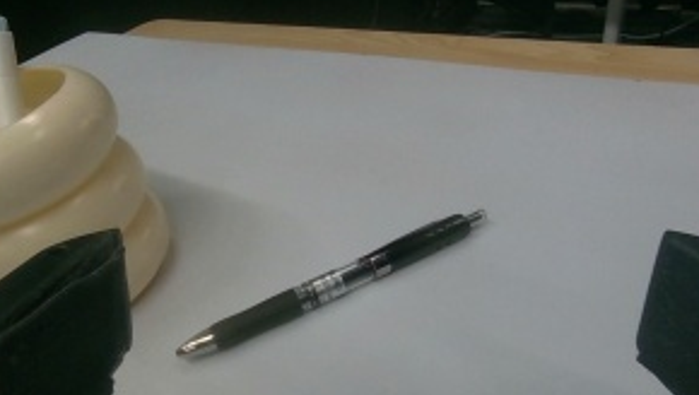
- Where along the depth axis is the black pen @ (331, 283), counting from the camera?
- 8.9in
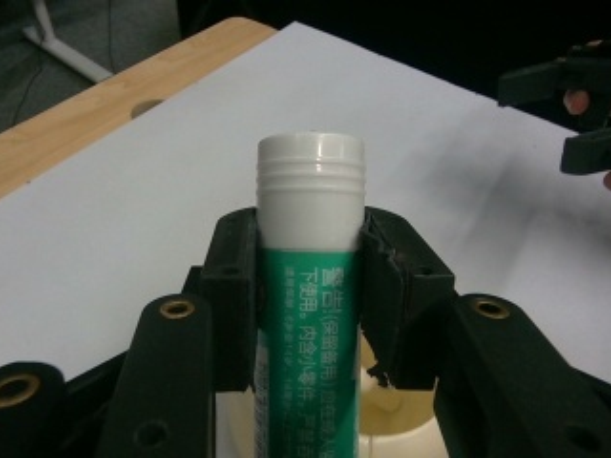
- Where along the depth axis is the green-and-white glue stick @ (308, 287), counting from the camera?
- 3.3in
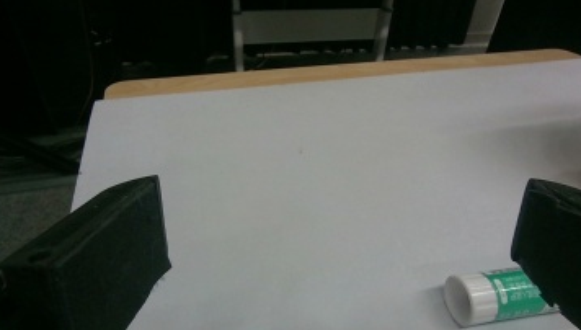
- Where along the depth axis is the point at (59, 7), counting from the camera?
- 47.7in
